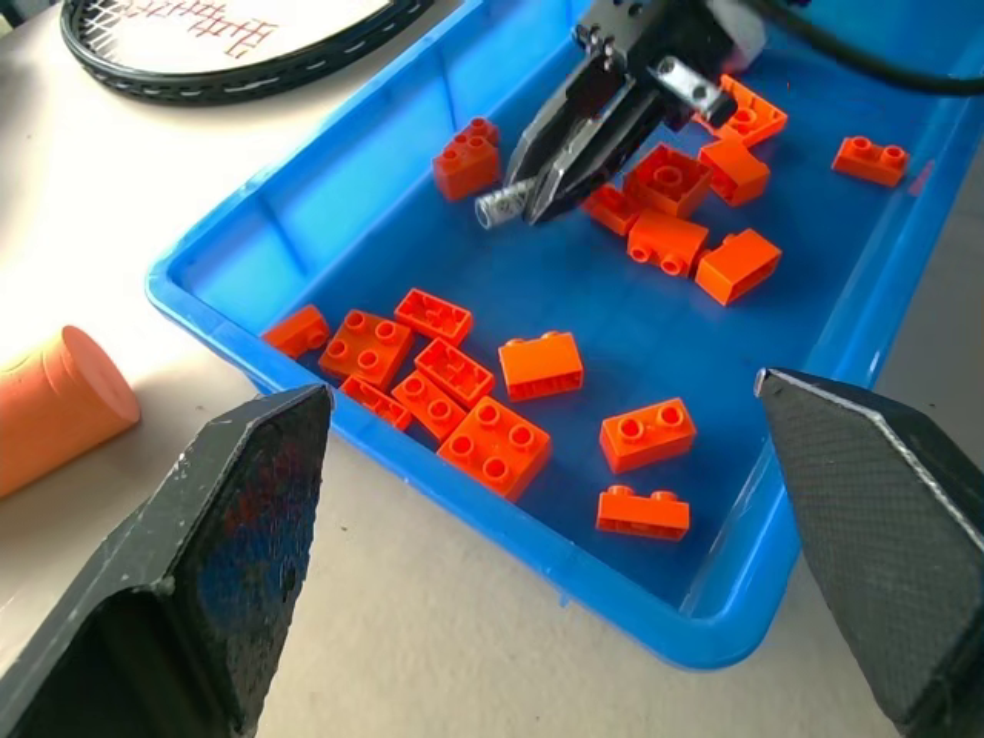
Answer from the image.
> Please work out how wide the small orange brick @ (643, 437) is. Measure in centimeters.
approx. 1.9 centimeters
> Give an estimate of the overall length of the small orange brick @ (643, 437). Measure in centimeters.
approx. 3.2 centimeters
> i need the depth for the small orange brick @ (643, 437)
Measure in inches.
approx. 8.2 inches
